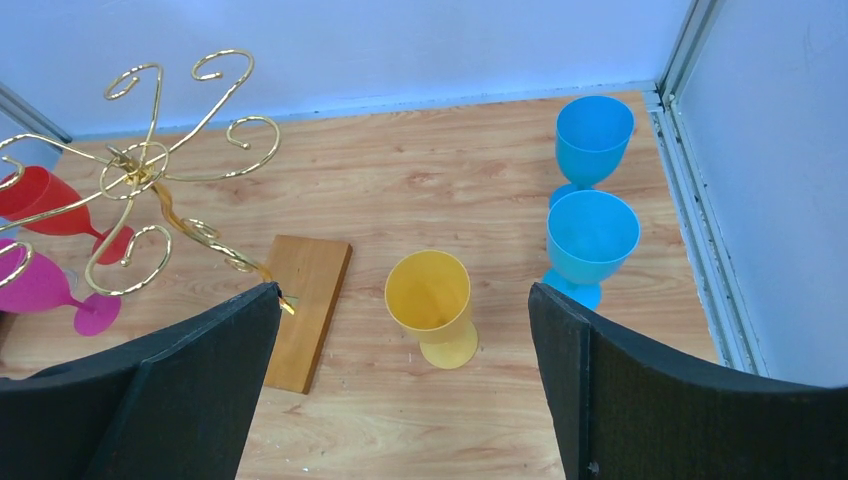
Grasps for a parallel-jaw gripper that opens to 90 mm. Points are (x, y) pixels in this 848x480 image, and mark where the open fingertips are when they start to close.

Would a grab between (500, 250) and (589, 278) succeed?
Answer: No

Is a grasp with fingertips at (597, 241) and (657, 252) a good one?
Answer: Yes

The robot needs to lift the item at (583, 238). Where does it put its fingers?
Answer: [[536, 249], [629, 276]]

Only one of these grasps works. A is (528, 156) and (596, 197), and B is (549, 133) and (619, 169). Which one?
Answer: B

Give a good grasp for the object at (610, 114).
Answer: [[551, 132], [632, 145]]

